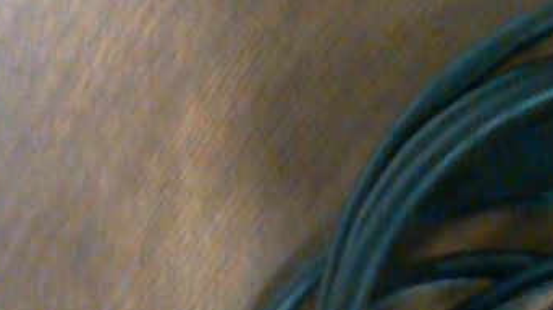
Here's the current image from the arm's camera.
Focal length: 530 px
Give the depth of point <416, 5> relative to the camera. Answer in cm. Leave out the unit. 11.1
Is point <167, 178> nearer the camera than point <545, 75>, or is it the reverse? point <545, 75>
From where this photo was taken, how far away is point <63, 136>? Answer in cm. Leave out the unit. 14.6
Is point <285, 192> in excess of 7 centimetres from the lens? yes
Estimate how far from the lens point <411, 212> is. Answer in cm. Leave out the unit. 9.6
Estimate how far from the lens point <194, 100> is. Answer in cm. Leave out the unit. 13.1
